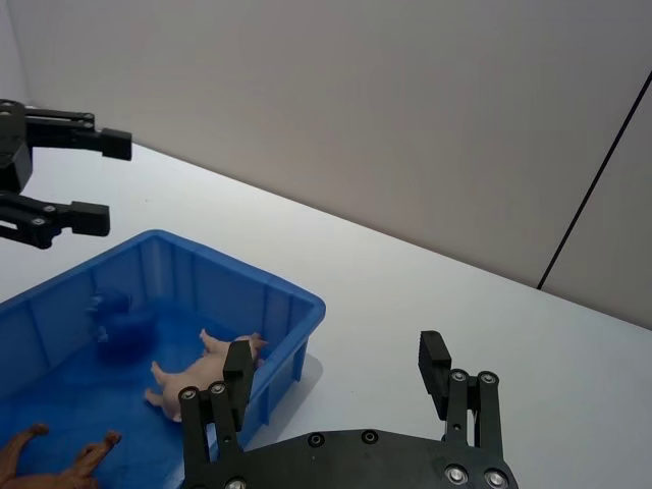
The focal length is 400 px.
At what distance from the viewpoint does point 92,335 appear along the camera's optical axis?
31.9cm

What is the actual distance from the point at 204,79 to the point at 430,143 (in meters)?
0.344

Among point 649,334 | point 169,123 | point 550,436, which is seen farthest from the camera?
point 169,123

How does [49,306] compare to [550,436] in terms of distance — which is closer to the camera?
[49,306]

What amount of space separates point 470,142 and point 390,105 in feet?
0.344

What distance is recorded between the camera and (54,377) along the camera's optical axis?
290 mm

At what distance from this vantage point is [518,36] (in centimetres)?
40.1

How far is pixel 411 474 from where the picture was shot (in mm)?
102

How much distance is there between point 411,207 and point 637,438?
0.331m

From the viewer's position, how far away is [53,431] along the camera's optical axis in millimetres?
260

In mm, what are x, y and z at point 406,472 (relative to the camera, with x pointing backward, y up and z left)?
(-103, -59, -21)

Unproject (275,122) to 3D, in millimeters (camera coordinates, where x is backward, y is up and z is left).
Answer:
(-571, 175, 69)

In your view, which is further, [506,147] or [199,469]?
[506,147]

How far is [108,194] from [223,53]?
9.82 inches

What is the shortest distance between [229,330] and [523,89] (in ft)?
1.264

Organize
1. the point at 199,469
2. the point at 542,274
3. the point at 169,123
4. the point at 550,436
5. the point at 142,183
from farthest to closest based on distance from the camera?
1. the point at 169,123
2. the point at 142,183
3. the point at 542,274
4. the point at 550,436
5. the point at 199,469

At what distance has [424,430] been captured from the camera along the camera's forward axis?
30.8 centimetres

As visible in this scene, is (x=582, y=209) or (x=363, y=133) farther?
(x=363, y=133)

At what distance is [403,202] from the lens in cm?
54.2

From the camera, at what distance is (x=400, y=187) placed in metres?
0.535

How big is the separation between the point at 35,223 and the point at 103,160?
490mm

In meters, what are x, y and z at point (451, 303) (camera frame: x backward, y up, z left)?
(-0.443, -0.064, -0.141)

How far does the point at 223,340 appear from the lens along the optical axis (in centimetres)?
34.8
